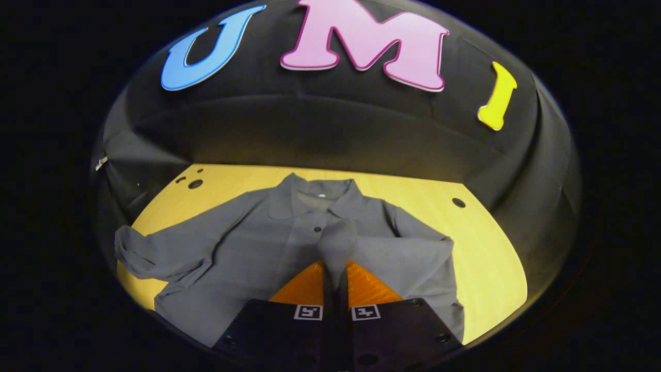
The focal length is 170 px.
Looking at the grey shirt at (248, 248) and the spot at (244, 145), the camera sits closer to the grey shirt at (248, 248).
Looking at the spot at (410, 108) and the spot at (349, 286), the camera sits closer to the spot at (349, 286).
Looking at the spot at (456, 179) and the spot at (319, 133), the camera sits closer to the spot at (319, 133).
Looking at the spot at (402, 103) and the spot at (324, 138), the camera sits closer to the spot at (402, 103).
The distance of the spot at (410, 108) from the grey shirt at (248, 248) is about 19 inches.
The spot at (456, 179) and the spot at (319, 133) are 22 inches apart.
